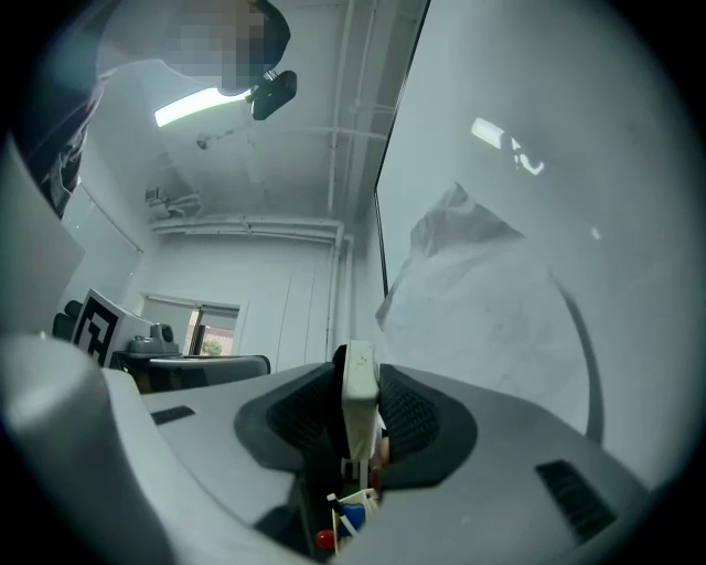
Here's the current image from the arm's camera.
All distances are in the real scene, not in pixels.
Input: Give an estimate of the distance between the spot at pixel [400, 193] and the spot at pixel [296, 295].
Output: 1950 millimetres
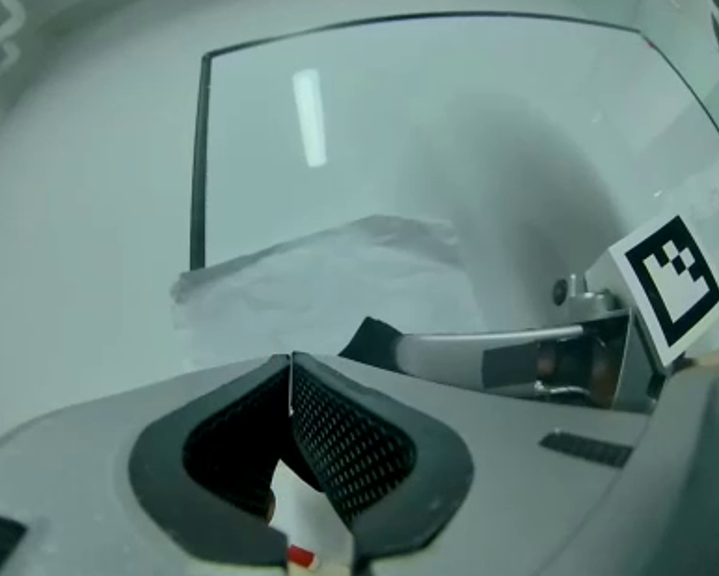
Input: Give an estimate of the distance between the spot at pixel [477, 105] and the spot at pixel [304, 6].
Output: 1099 millimetres
